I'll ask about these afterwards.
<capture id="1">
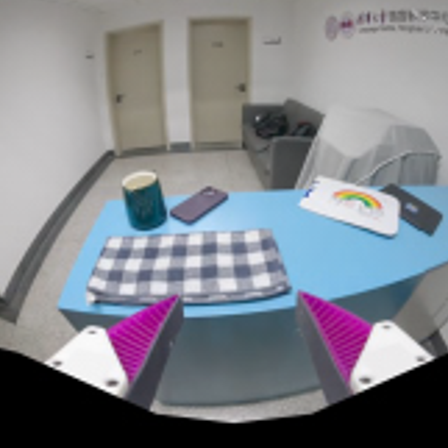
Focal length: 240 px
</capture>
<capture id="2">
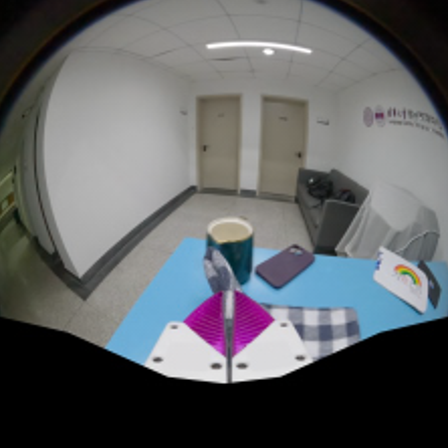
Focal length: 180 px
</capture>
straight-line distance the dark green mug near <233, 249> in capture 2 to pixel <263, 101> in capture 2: 365 cm
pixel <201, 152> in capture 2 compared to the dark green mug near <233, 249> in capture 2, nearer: The dark green mug near <233, 249> in capture 2
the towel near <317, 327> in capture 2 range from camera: 24 cm
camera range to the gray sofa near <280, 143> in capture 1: 186 cm
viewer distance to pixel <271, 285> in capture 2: 36 cm
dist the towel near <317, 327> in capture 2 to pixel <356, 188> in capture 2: 235 cm
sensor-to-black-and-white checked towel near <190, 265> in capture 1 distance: 47 cm
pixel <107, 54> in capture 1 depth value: 276 cm
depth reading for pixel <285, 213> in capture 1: 63 cm
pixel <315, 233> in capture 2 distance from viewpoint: 179 cm
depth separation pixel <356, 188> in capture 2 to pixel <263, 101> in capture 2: 104 cm
